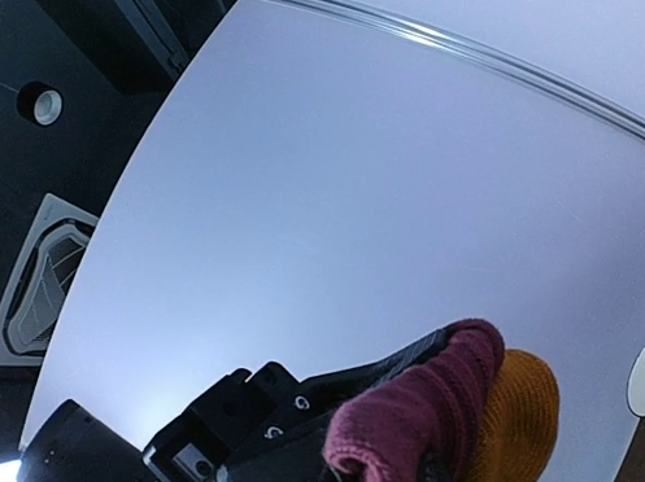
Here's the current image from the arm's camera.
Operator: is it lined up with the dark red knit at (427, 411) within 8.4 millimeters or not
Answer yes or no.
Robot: No.
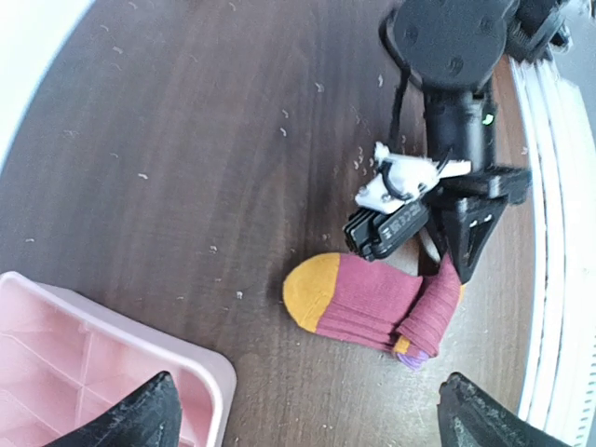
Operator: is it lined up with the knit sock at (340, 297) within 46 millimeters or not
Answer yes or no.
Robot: No.
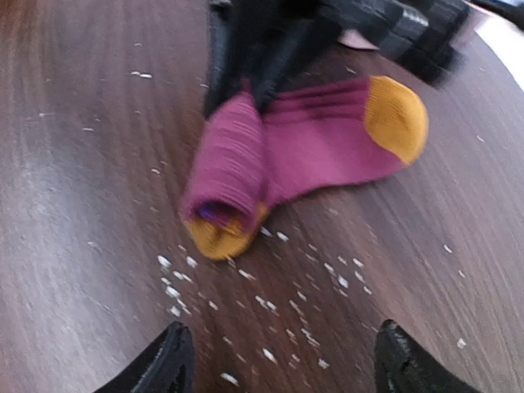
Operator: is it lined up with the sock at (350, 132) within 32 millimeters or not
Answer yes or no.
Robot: No.
